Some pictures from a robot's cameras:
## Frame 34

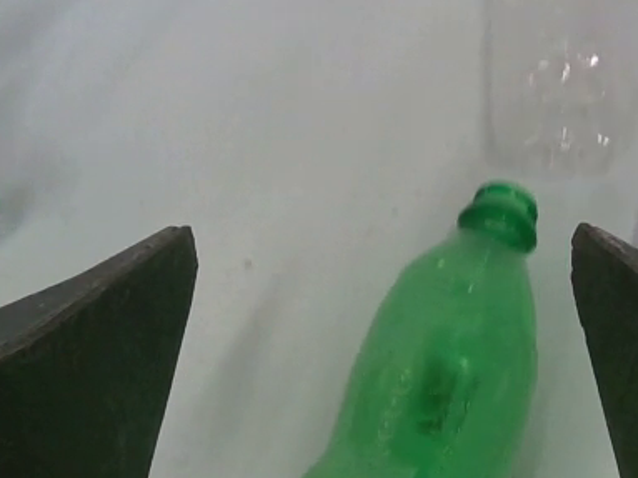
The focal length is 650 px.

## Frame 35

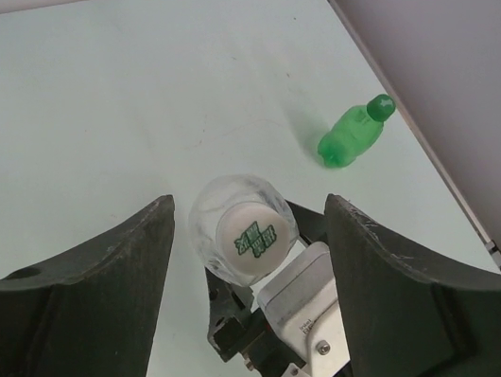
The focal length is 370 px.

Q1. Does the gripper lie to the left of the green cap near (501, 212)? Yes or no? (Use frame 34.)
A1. yes

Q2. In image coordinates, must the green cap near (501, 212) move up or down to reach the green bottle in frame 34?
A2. down

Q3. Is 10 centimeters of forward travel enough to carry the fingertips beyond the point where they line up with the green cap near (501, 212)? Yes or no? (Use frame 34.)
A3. yes

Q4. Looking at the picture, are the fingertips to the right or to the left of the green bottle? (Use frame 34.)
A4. left

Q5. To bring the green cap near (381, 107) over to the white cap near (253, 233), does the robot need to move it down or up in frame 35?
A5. down

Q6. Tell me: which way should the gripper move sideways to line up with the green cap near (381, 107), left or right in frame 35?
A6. right

